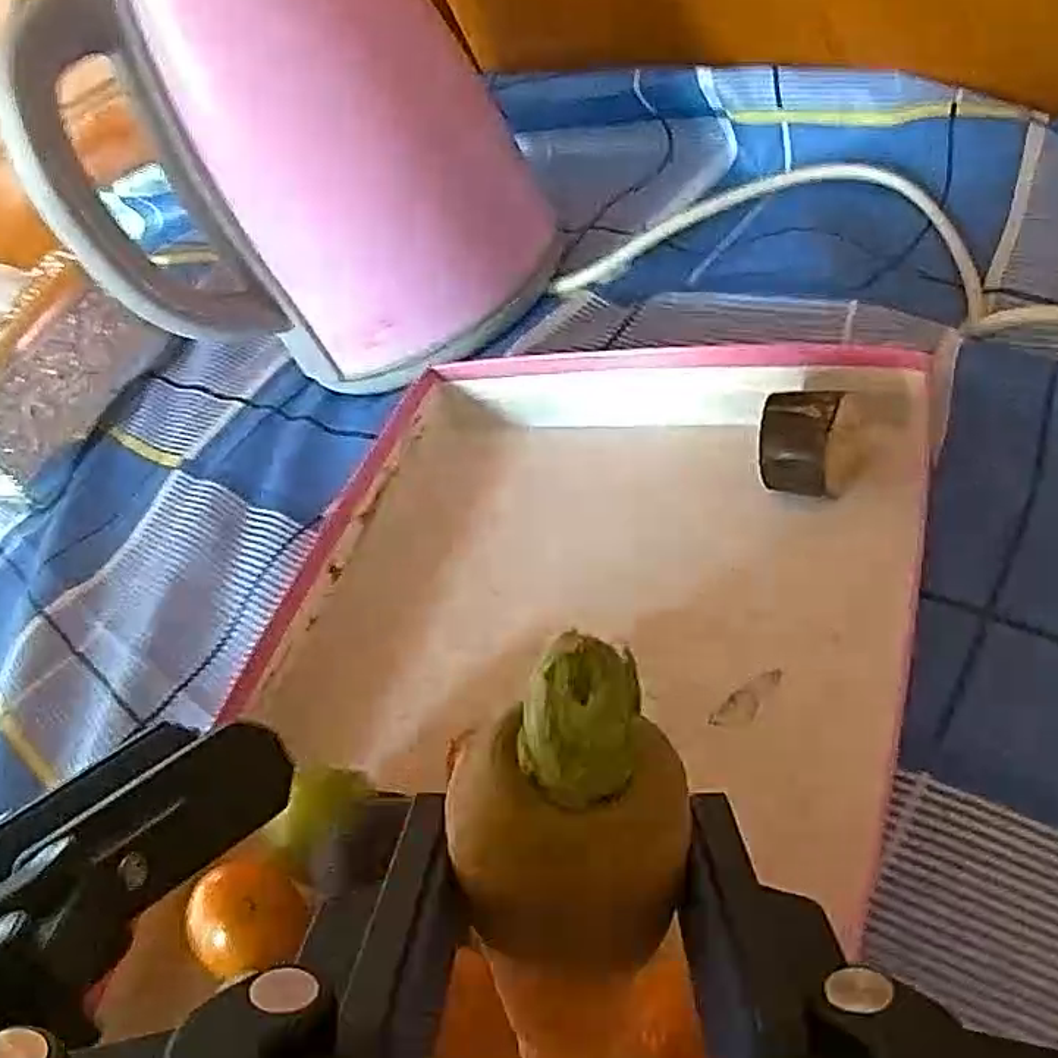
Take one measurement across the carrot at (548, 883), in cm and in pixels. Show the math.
Physical size ≈ 2.8 cm
Endpoints: (470, 911), (689, 834)
Size in the image = sqrt((689 - 470)^2 + (911 - 834)^2) = 232 px
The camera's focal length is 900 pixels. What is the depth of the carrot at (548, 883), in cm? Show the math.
Distance = focal length * physical size / size in the image = 900 * 2.8 / 232 = 10.9 cm
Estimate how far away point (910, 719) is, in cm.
22.0
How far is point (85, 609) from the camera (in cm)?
39.4
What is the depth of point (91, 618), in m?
0.389
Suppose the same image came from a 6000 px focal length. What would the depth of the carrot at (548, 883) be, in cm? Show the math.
Distance = focal length * physical size / size in the image = 6000 * 2.8 / 232 = 72.4 cm
